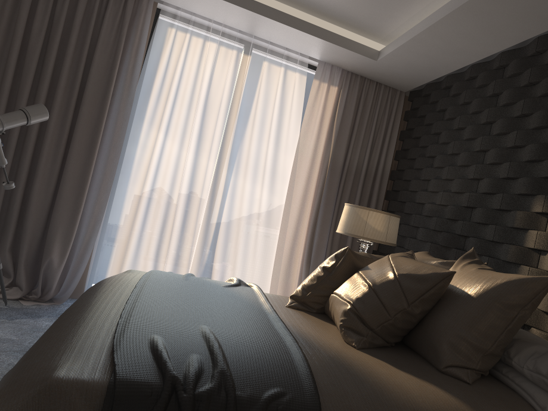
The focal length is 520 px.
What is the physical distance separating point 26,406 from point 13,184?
8.81 ft

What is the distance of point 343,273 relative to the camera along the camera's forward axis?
2.56 m

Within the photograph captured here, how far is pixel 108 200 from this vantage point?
14.3 feet

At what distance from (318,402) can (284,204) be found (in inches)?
135

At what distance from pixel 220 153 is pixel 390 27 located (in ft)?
5.83

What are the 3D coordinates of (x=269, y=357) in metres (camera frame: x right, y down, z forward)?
(-0.01, 0.49, 1.69)

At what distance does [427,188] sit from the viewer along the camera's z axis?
13.9ft

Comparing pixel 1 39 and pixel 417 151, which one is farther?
pixel 417 151

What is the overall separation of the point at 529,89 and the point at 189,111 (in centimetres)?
269

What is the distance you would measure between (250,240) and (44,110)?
1935 millimetres

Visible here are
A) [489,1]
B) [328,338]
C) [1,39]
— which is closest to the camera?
[328,338]

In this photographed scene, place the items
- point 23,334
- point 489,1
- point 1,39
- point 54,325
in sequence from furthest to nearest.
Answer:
1. point 1,39
2. point 23,334
3. point 489,1
4. point 54,325

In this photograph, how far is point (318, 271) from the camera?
2.68 m

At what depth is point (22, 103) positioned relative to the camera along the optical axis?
4.10 m

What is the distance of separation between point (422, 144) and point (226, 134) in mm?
1698

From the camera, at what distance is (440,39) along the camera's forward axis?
355 cm

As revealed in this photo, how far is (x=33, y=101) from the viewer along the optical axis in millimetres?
4192

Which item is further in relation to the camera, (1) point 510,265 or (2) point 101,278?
(2) point 101,278

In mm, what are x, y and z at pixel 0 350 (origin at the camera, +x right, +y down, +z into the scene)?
(-1462, 781, 3045)

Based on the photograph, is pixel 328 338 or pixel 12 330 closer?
pixel 328 338

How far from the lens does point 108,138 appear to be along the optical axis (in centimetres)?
431

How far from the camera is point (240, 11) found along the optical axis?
412 cm

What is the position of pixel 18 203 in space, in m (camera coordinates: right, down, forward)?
(-1.85, -0.02, 4.10)
